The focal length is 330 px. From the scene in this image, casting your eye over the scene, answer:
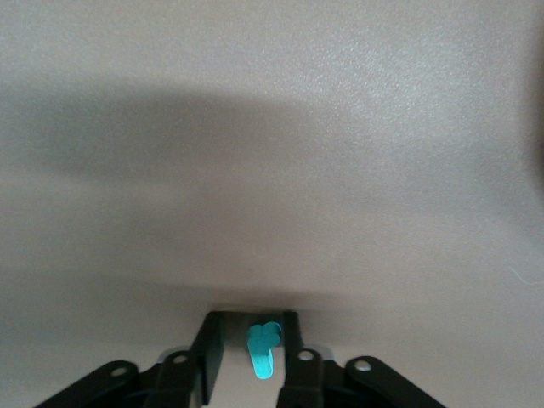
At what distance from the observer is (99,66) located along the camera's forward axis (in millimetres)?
122

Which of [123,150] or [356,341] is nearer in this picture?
[123,150]

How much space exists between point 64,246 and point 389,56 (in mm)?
156

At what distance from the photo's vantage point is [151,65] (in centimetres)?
12.3

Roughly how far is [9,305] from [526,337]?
0.251 meters

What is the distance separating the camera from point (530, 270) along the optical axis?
15.7 centimetres

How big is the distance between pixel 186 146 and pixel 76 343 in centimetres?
11.0

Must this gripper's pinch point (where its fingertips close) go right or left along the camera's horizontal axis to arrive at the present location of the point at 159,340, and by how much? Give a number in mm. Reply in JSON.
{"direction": "left", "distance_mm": 45}

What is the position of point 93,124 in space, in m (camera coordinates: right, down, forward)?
(-0.071, -0.033, 0.128)

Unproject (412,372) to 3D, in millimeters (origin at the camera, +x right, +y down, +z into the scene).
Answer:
(72, 86, 171)

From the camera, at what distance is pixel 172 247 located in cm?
14.4

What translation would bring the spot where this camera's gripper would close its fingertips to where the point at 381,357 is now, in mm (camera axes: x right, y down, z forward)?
(65, 14, 3)

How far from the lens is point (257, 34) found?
0.122 meters

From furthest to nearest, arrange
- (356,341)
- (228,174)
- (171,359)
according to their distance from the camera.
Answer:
(356,341) → (228,174) → (171,359)

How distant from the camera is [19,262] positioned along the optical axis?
0.142 m

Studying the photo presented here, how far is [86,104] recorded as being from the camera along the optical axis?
0.412ft

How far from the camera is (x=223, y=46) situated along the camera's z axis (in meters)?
0.122

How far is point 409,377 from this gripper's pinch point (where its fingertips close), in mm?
86

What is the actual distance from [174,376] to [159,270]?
0.053 metres

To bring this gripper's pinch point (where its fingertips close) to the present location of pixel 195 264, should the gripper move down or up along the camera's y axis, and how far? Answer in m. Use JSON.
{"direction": "up", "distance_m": 0.037}

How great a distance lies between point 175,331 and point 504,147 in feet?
0.555

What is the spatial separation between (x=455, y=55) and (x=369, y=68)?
0.034 m

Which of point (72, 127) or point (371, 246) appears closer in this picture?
point (72, 127)

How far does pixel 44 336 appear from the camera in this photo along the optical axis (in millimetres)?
153

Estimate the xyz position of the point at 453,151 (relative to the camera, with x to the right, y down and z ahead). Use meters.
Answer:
(0.076, -0.024, 0.139)

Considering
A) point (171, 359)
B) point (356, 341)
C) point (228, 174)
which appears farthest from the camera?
point (356, 341)
